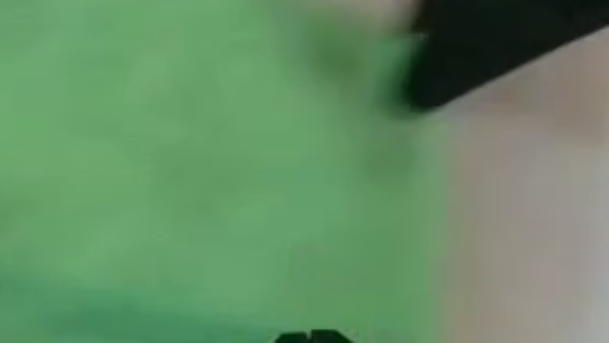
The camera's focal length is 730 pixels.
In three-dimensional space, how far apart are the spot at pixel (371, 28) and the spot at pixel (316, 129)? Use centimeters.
About 3.2 cm.
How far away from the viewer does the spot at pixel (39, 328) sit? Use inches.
Its depth is about 5.5 in.
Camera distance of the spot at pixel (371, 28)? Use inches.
About 7.4 in from the camera.
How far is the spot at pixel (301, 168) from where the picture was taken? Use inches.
The spot at pixel (301, 168) sits about 6.6 in away.
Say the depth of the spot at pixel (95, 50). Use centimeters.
I'd say 16.6 cm.
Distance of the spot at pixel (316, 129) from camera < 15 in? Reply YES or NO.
YES
